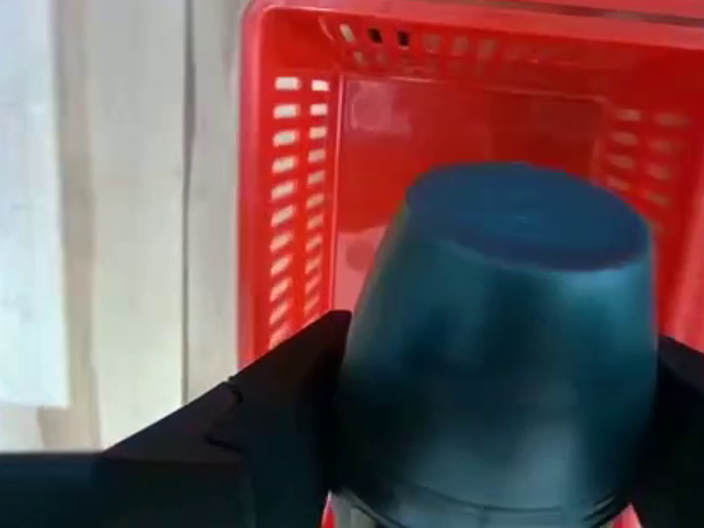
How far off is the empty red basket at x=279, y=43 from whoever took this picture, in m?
0.132 meters
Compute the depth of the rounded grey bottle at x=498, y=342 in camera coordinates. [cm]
6.5 centimeters
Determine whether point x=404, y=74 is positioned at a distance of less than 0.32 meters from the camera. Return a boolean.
true
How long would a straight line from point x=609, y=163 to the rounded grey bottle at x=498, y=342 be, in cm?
12.5 centimeters
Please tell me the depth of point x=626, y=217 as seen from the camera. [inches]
2.9 inches
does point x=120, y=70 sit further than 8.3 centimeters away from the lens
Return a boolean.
true
